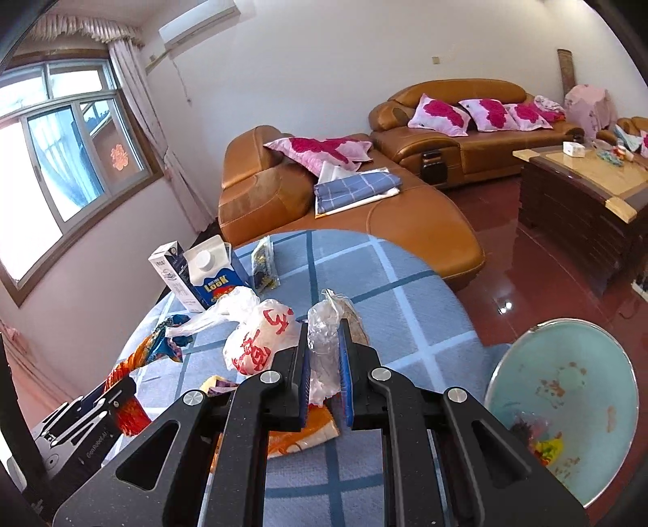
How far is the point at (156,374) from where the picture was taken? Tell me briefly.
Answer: 0.31 m from the camera.
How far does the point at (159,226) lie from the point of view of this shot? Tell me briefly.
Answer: The depth is 1.84 m.
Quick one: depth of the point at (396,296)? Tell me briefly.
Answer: Estimated at 0.29 m.
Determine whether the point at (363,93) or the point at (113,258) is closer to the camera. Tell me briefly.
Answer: The point at (113,258) is the nearer one.
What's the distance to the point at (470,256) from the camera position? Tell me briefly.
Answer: It's roughly 0.69 m from the lens.
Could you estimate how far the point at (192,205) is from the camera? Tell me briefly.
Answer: Roughly 2.26 m from the viewpoint.
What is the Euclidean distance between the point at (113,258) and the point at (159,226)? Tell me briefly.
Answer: Best guess: 0.64 m.
